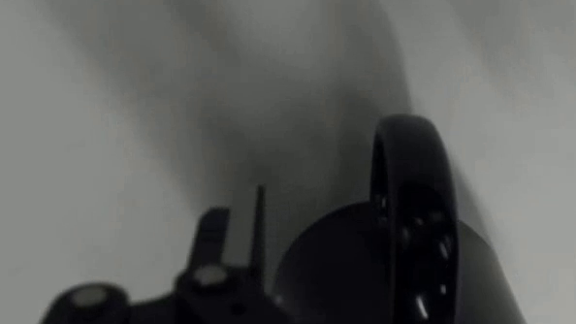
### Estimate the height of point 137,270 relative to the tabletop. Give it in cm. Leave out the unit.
0.0

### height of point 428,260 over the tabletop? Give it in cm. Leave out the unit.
8.1

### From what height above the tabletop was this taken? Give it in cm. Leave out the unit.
22.1

